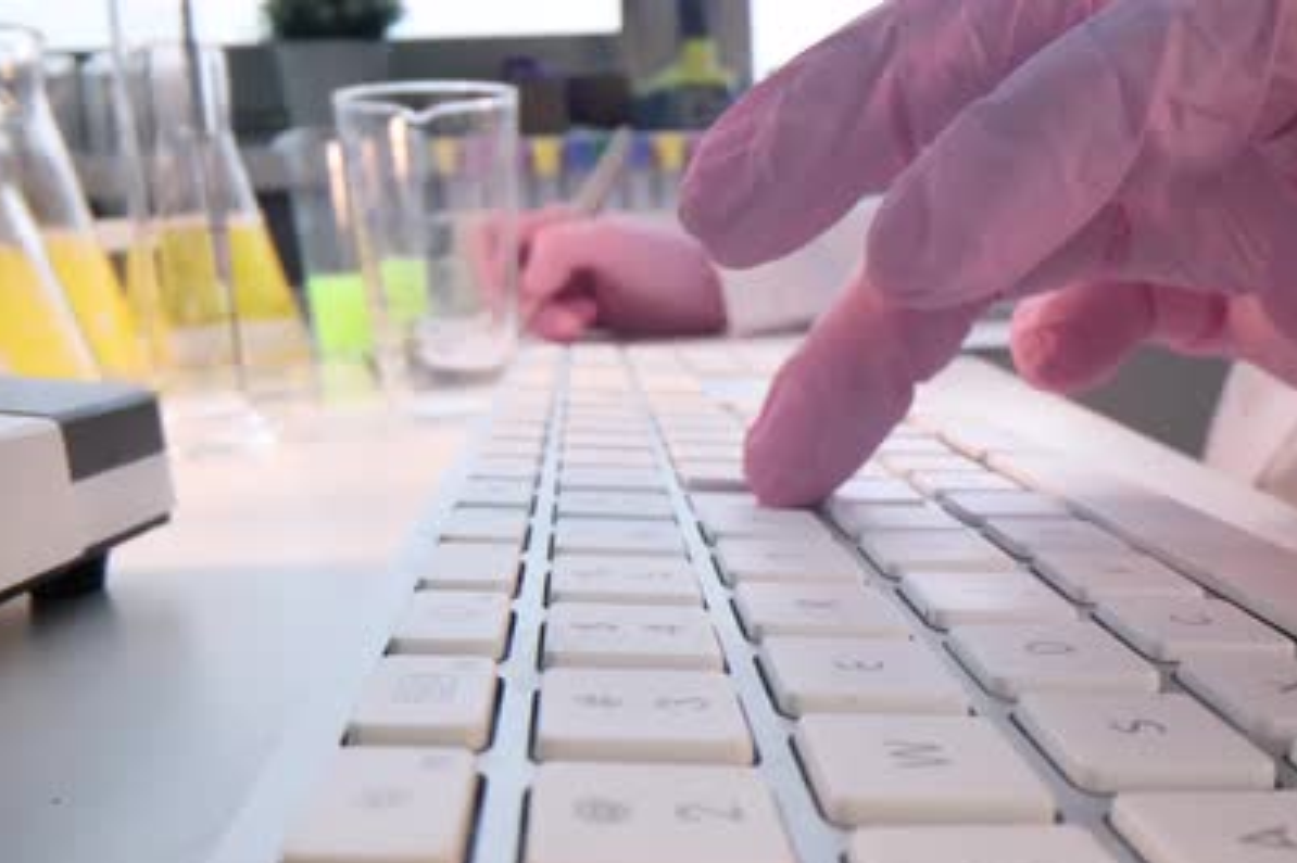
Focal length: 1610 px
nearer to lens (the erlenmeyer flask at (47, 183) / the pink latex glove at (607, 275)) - The erlenmeyer flask
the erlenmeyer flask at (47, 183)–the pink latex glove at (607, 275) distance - 0.238 m
